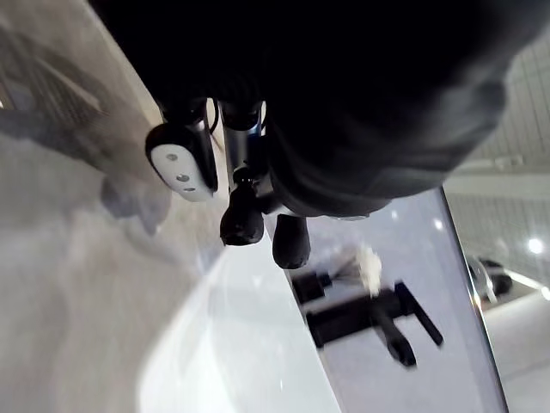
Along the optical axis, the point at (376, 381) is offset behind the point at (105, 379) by 36.1 cm.
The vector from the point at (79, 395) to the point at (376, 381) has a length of 51.4 cm.
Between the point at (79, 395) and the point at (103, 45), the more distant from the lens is the point at (103, 45).
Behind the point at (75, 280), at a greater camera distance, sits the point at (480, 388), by 38.0 cm.
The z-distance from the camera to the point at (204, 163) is 11.0 cm.
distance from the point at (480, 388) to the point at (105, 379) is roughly 65.0 cm
